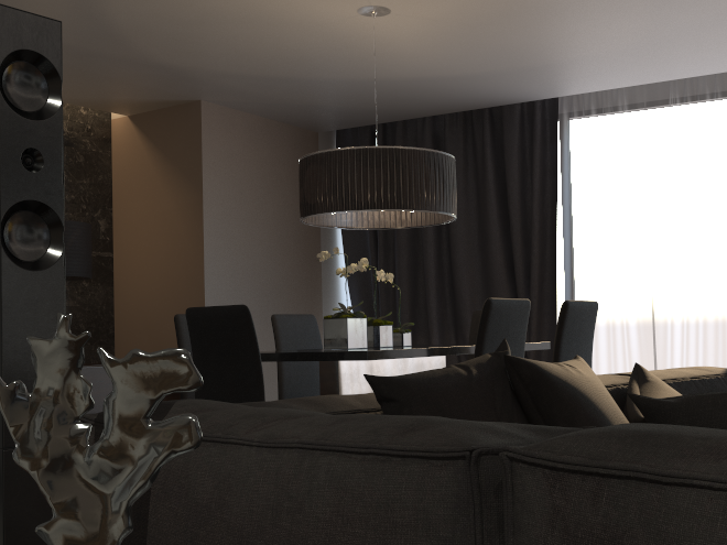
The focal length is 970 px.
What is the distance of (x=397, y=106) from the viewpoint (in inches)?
282

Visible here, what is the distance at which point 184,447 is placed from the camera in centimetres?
93

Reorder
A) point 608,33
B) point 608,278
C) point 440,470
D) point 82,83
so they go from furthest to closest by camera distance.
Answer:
point 608,278
point 82,83
point 608,33
point 440,470

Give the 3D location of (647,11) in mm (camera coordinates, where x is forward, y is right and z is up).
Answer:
(5030, 1502, 1388)

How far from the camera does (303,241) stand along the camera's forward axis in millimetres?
7826

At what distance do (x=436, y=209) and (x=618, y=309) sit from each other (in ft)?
9.31

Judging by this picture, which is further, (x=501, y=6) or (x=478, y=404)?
(x=501, y=6)

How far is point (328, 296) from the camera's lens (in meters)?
8.06

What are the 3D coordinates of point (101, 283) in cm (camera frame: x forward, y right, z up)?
(742, -190, -8)

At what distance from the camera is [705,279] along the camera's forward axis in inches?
261

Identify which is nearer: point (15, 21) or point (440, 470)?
point (440, 470)

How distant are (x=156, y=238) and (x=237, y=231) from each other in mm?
569

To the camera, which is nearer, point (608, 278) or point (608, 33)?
point (608, 33)

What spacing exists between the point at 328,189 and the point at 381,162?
29 centimetres

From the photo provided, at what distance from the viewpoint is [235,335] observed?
13.3 feet

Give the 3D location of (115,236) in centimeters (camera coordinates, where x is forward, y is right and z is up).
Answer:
(751, -183, 27)

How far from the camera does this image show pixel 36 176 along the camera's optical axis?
1371mm

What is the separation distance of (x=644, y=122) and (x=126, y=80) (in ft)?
11.8

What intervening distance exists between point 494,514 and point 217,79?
5577 millimetres

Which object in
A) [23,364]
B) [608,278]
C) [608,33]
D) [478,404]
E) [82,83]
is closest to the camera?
[23,364]

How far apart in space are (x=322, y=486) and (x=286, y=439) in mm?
149

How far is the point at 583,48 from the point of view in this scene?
18.7ft

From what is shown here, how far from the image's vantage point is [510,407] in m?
2.21
